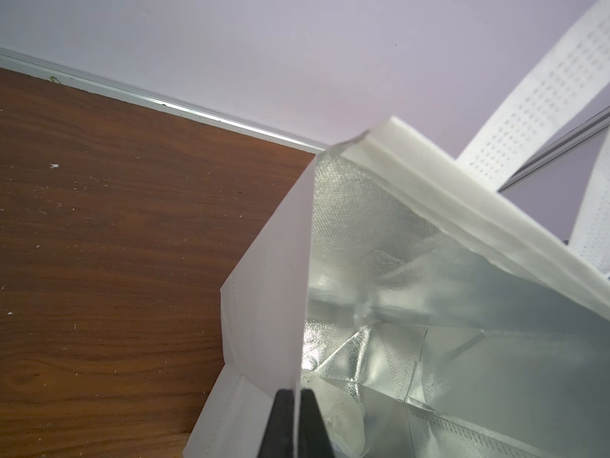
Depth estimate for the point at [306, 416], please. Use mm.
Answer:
74 mm
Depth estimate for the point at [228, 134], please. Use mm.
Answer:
463 mm
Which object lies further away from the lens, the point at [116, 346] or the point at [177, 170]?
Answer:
The point at [177, 170]
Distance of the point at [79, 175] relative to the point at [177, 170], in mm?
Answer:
117 mm
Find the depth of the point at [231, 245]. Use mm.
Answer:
372 mm
